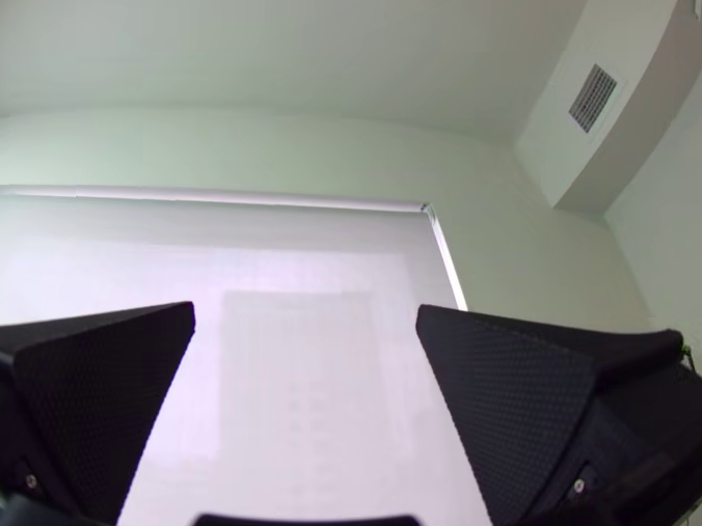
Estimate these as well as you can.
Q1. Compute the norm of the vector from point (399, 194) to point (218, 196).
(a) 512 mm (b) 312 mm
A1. a

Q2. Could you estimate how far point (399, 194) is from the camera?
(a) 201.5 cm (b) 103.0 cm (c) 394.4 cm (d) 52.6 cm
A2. b

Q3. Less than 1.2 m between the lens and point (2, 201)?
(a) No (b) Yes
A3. b

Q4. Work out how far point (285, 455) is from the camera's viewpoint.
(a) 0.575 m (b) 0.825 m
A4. a

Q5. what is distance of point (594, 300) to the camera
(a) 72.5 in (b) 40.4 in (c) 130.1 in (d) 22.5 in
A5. b

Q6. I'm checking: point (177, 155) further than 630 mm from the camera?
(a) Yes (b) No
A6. a

